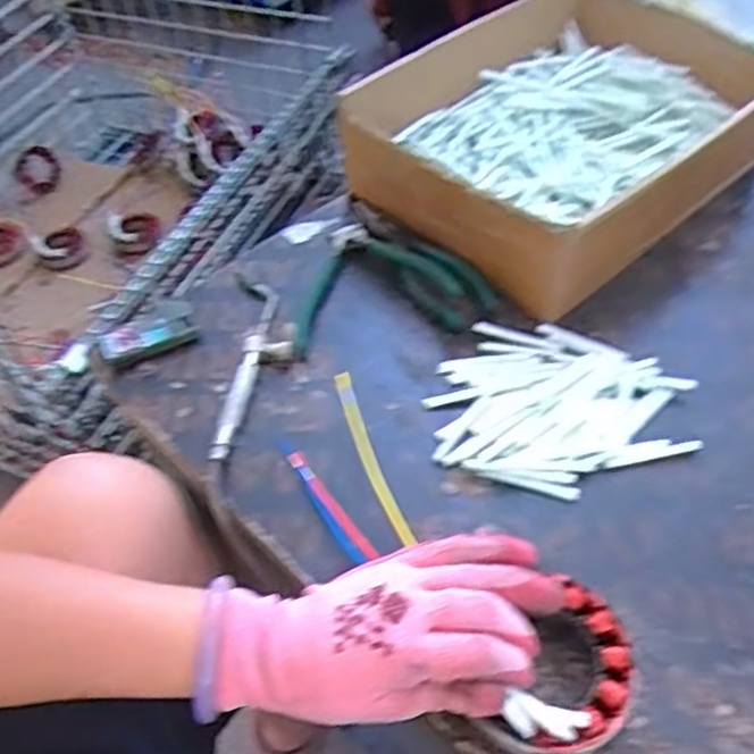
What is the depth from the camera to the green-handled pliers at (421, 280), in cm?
56.8
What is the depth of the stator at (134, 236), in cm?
137.9
